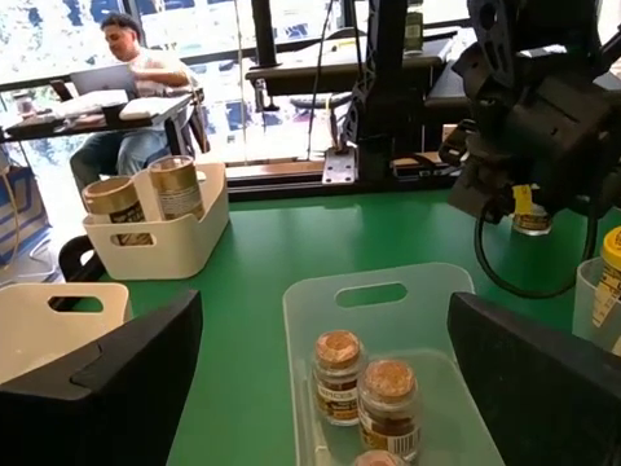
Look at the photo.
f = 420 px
(1) Pixel (551,278) is how far from the camera?
Solution: By my estimate, pixel (551,278) is 44.4 cm from the camera.
(2) Camera distance of pixel (227,21)?
Solution: The image puts pixel (227,21) at a depth of 298.5 cm.
(3) Can you tell how far pixel (373,201) is from the camera?
Solution: Measured from the camera, pixel (373,201) is 63.9 cm away.
